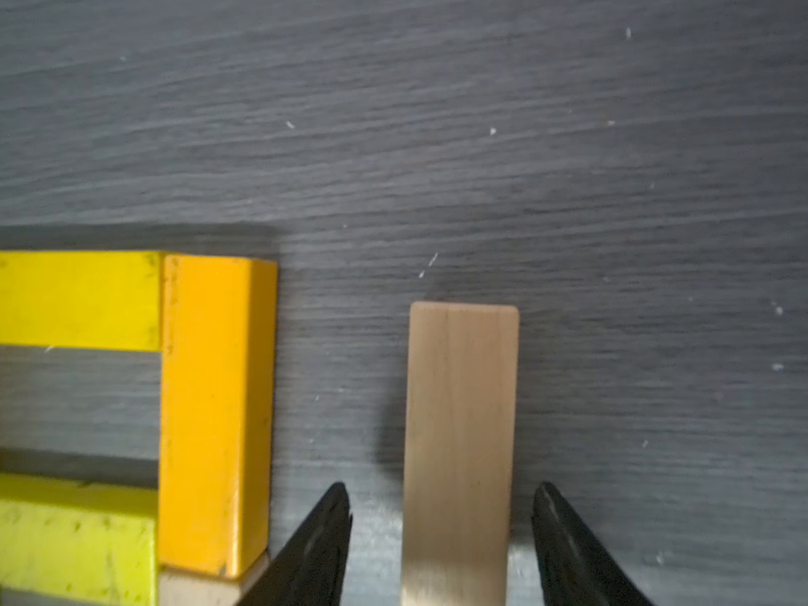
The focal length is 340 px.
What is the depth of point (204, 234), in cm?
11.8
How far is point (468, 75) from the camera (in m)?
0.103
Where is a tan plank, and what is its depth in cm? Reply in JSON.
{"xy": [458, 446], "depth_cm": 8.9}
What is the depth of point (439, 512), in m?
0.091
